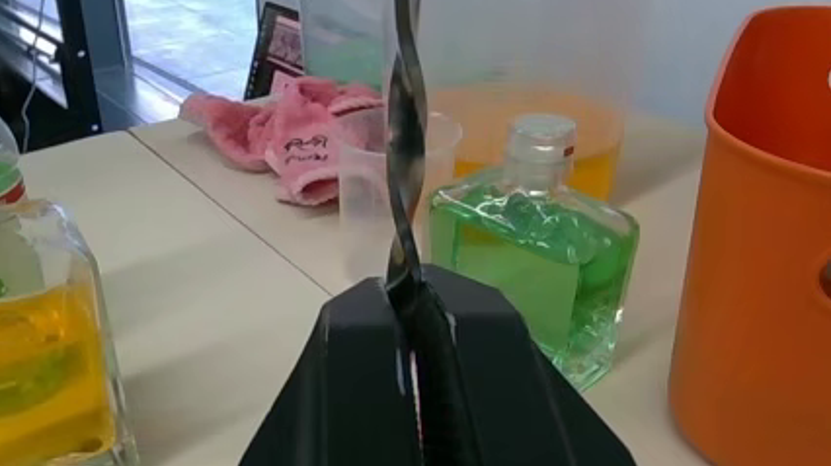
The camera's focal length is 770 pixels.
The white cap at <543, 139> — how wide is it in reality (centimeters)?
2.9 cm
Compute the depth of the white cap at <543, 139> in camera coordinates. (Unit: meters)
0.341 m
